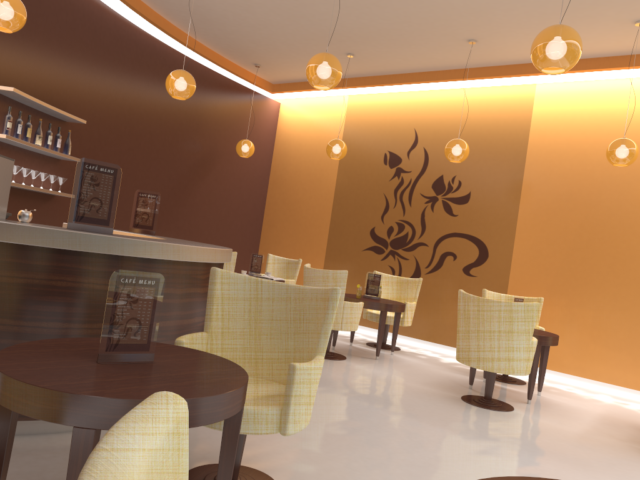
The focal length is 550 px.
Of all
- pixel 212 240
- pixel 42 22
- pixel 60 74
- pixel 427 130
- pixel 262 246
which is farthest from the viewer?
pixel 262 246

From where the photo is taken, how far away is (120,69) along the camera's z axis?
7206 mm

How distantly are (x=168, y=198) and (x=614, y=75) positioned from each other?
20.6 feet

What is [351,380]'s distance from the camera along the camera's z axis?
17.4 feet

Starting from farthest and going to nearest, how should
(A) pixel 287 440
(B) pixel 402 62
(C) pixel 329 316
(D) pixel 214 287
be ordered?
1. (B) pixel 402 62
2. (A) pixel 287 440
3. (D) pixel 214 287
4. (C) pixel 329 316

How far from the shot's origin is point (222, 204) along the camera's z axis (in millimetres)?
9391

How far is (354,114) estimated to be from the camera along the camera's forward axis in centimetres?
931

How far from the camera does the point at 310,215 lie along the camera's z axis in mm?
9631

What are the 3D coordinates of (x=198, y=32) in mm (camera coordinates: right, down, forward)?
(-1728, -2945, 7878)

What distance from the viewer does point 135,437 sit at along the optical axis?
1.57 ft

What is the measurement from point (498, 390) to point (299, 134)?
19.2 feet

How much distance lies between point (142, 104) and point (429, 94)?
4.24 meters

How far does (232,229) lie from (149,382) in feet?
26.0

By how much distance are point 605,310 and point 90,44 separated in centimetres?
704

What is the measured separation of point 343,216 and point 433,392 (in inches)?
172

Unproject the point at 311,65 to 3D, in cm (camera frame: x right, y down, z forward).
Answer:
(-7, -138, 441)

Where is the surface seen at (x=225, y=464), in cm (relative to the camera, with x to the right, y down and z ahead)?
(-34, 81, 201)

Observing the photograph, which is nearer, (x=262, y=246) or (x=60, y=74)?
(x=60, y=74)

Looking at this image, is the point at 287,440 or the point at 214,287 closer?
the point at 214,287

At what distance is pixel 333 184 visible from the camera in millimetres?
9418

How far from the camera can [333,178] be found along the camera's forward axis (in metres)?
9.43

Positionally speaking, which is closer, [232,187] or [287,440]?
[287,440]

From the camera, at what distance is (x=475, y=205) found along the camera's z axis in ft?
26.0
